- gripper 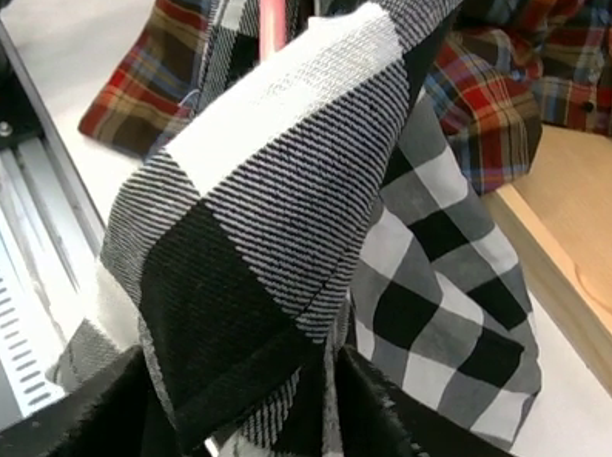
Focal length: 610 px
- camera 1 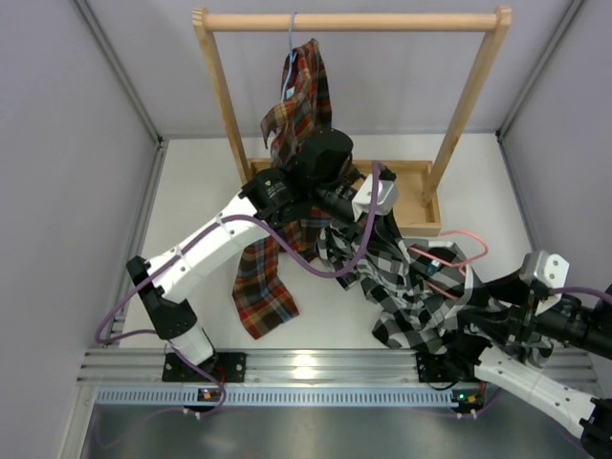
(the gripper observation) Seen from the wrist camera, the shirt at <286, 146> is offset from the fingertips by 0.8 centimetres to the right.
